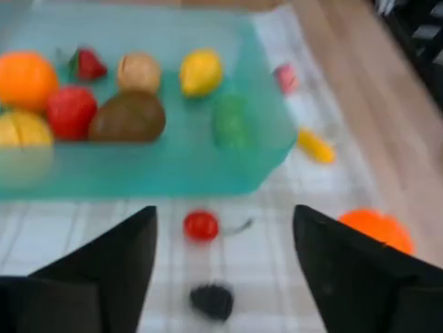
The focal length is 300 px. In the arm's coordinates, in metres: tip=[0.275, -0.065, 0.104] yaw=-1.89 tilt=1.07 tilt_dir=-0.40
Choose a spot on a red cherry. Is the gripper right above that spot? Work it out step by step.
Red cherry: pixel (200, 225)
Going straight down, the gripper lands at: (185, 309)
Error right in the image ≈ 0.008 m
Error up in the image ≈ 0.050 m
Image right, in the arm's axes = (cos(yaw), sin(yaw)) = (cos(-1.89), sin(-1.89)) = (-0.314, -0.949)
Image up, in the arm's axes = (-sin(yaw), cos(yaw)) = (0.949, -0.314)
Move = error right · image right + error up · image up = 0.008 · (-0.314, -0.949) + 0.050 · (0.949, -0.314) = (0.045, -0.023) m
New position = tip + move = (0.275, -0.065) + (0.045, -0.023) = (0.320, -0.088) m
Distance to move = √(0.045² + (-0.023)²) = 0.051 m
Lined up (within 0.02 m)? 0.051 ≥ 0.02, so no
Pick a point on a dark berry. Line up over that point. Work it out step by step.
Dark berry: pixel (212, 298)
Going straight down, the gripper lands at: (185, 309)
Error right in the image ≈ 0.015 m
Error up in the image ≈ 0.003 m
Image right, in the arm's axes = (cos(yaw), sin(yaw)) = (cos(-1.89), sin(-1.89)) = (-0.314, -0.949)
Image up, in the arm's axes = (-sin(yaw), cos(yaw)) = (0.949, -0.314)
Move = error right · image right + error up · image up = 0.015 · (-0.314, -0.949) + 0.003 · (0.949, -0.314) = (-0.002, -0.015) m
New position = tip + move = (0.275, -0.065) + (-0.002, -0.015) = (0.273, -0.080) m
Distance to move = √((-0.002)² + (-0.015)²) = 0.015 m
Lined up before the move (within 0.02 m)? 0.015 < 0.02, so yes
